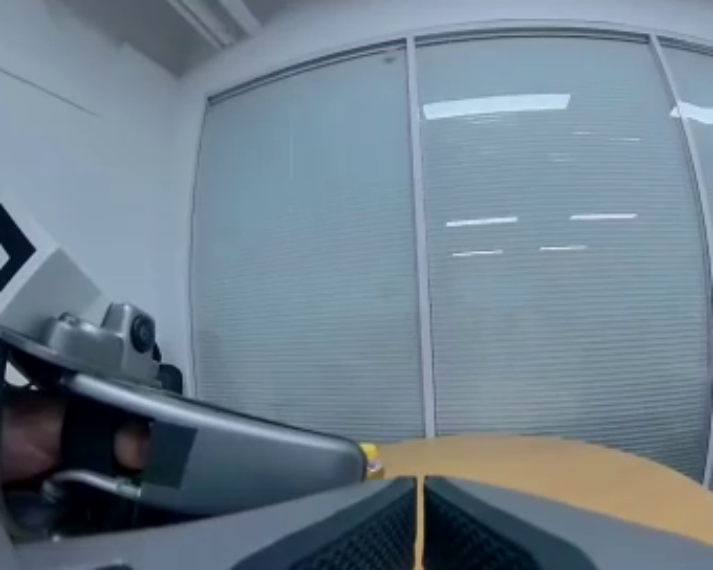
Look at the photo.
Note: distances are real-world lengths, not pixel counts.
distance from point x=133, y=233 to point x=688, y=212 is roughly 2.34 meters
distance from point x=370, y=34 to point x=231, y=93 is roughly 0.75 meters
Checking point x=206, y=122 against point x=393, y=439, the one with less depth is point x=393, y=439.
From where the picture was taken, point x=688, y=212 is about 0.77 meters away.
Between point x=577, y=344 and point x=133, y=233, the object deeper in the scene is point x=133, y=233.
